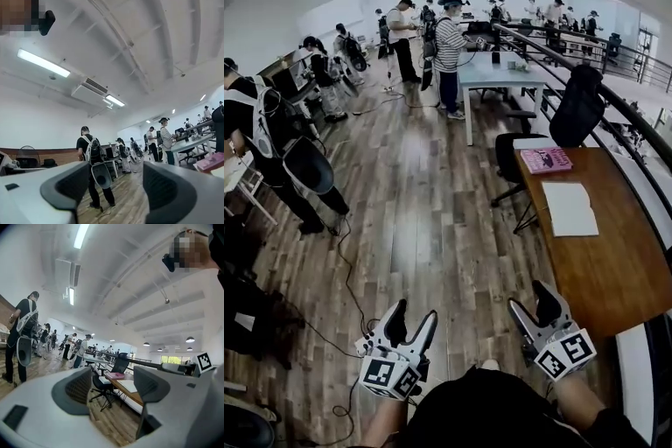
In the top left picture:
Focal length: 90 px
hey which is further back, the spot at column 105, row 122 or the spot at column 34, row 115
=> The spot at column 105, row 122.
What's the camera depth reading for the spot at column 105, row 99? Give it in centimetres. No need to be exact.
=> ~307 cm.
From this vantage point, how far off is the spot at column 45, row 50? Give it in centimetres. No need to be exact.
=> ~164 cm.
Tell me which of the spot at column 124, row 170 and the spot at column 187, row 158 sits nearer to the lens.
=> The spot at column 187, row 158.
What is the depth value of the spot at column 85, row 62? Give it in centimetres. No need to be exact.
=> ~232 cm.
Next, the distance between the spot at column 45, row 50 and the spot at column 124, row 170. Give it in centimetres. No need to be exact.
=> ~486 cm.
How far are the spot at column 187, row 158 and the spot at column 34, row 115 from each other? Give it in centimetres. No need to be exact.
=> ~492 cm.
